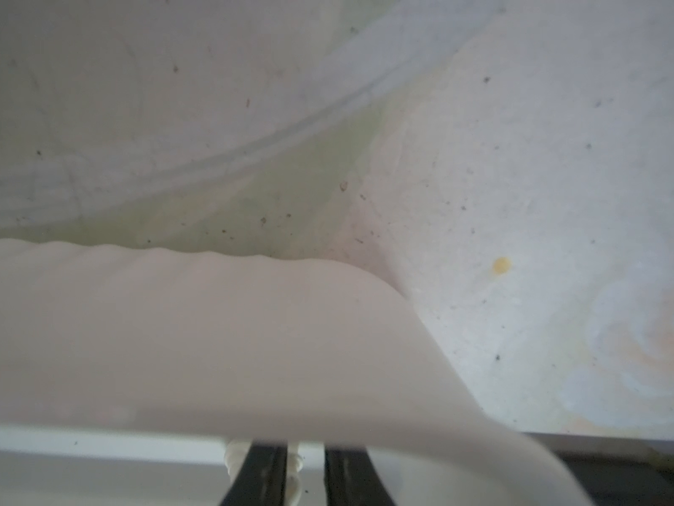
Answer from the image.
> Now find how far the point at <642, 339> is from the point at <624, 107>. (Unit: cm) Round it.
8
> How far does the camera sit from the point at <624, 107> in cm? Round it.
9
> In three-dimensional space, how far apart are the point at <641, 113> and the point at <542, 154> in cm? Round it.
3
